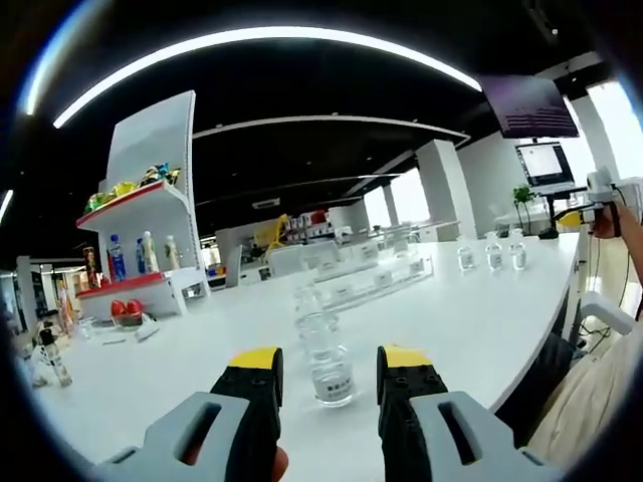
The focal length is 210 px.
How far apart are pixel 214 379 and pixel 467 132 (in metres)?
5.564

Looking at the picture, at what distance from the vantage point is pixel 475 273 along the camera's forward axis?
0.428m

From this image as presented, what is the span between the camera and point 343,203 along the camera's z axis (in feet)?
19.458

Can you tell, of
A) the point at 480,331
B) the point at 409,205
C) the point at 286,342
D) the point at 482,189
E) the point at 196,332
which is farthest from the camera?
the point at 409,205

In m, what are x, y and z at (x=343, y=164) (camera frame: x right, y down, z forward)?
(0.357, -1.923, 4.818)

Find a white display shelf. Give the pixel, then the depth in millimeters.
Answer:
[151, 216], 791 millimeters

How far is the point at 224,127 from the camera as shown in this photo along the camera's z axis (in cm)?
230.0

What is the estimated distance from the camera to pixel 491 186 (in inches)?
149.33

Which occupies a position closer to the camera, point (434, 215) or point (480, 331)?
point (480, 331)

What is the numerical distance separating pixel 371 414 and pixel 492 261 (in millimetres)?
461

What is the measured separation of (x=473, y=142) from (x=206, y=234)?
25.111 ft

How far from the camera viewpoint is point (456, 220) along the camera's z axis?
12.381 ft

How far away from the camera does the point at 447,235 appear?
3.980 meters

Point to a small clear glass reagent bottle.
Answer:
(333,385)

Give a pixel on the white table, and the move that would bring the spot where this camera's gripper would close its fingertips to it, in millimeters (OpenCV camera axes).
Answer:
[472, 321], offset (209, 60, 113)

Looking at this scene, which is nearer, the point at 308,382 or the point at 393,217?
the point at 308,382

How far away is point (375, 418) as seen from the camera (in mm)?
133

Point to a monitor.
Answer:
[548,163]

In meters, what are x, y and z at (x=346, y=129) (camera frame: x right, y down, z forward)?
(0.318, -2.050, 3.361)

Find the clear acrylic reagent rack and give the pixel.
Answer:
[374, 273]

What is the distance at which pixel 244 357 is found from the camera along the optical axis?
0.083 metres

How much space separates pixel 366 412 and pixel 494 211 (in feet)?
10.104
